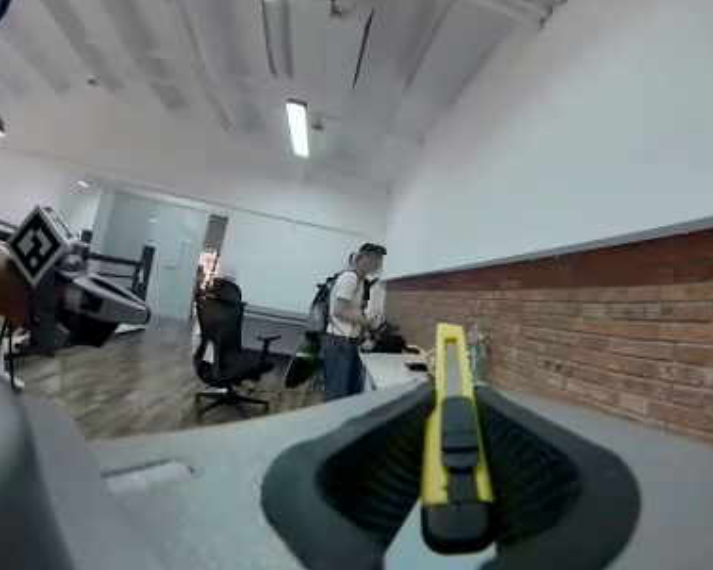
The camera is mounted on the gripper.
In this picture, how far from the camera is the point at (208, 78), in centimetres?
290.9 centimetres.

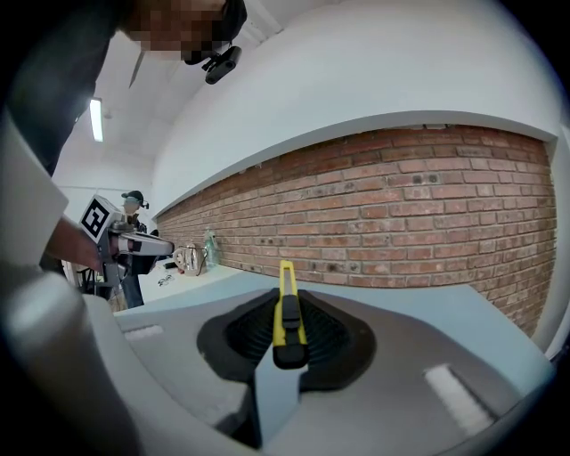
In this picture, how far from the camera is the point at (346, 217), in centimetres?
53.0 centimetres.

